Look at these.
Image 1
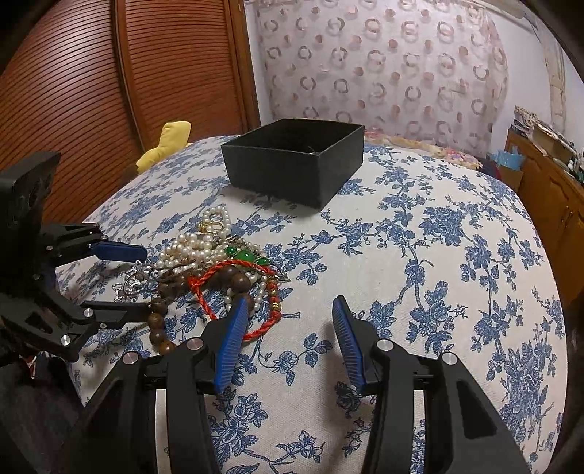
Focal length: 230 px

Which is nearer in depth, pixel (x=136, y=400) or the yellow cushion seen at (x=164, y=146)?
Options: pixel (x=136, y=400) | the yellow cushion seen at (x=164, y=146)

pixel (x=136, y=400)

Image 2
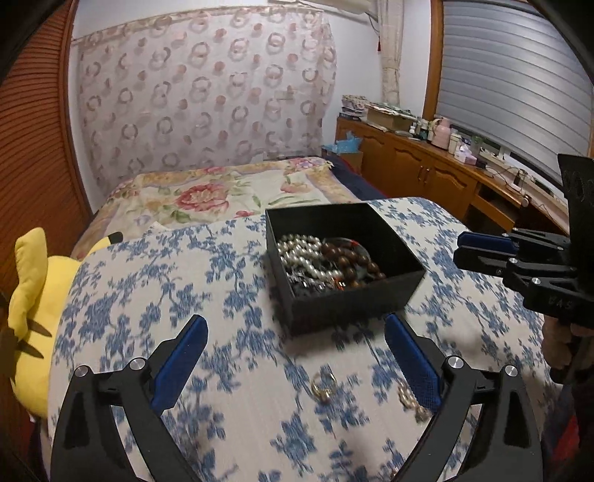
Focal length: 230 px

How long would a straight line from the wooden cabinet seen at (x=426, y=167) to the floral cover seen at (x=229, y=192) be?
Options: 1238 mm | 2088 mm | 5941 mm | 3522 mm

1238 mm

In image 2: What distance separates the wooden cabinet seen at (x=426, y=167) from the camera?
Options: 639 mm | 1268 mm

1268 mm

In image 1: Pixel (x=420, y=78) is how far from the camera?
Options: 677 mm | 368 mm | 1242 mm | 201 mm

1242 mm

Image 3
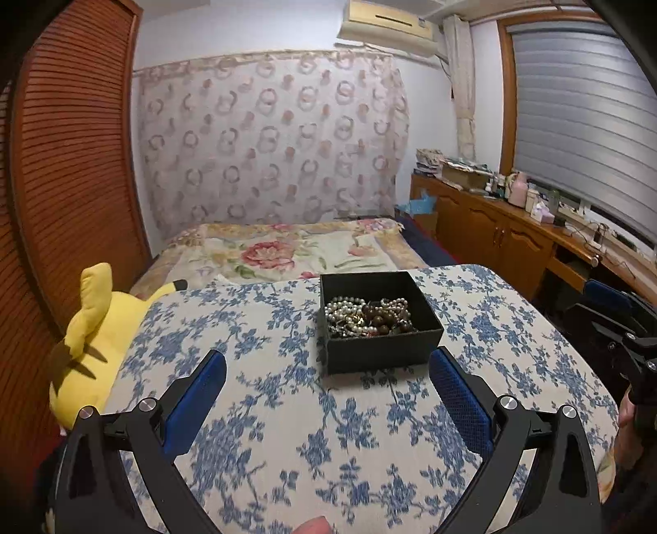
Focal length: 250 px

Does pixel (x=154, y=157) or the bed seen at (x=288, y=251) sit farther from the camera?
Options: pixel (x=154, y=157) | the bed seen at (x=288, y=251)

pixel (x=154, y=157)

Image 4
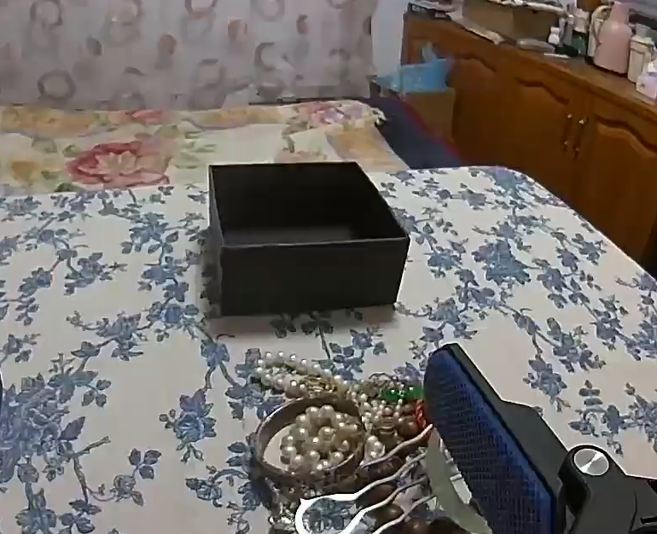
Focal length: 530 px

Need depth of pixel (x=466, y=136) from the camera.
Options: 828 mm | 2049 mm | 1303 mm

2049 mm

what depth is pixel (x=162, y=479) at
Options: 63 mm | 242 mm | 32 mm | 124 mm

242 mm

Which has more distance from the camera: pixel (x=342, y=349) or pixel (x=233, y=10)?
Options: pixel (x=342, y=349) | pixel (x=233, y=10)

pixel (x=233, y=10)

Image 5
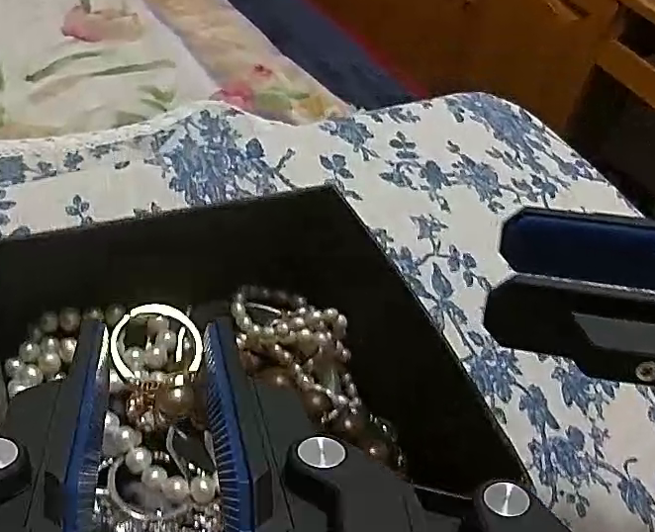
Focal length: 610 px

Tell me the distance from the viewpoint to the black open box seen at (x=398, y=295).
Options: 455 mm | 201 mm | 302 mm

201 mm

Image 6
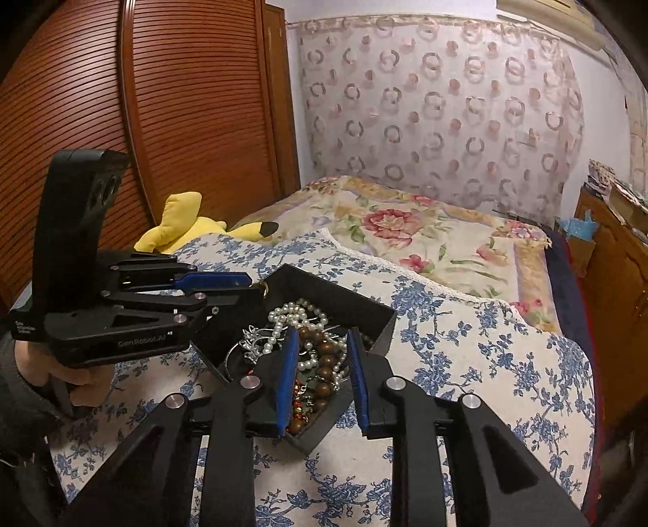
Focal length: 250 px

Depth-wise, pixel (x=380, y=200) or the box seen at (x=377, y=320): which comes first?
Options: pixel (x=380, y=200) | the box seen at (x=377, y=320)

the box seen at (x=377, y=320)

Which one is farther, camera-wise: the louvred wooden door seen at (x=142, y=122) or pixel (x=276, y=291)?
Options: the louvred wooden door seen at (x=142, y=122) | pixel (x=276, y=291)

the louvred wooden door seen at (x=142, y=122)

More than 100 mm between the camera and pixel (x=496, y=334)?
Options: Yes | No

Yes

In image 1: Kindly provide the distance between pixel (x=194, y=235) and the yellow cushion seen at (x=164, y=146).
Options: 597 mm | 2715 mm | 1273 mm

597 mm

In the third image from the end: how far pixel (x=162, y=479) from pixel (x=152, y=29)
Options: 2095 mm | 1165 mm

2095 mm

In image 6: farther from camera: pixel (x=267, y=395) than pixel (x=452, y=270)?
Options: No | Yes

No

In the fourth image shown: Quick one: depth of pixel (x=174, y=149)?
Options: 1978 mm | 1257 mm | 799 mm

1257 mm

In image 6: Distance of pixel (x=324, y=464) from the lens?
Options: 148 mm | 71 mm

148 mm

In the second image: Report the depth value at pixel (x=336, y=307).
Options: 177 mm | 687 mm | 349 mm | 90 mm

177 mm

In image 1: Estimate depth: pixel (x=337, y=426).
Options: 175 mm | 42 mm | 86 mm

86 mm

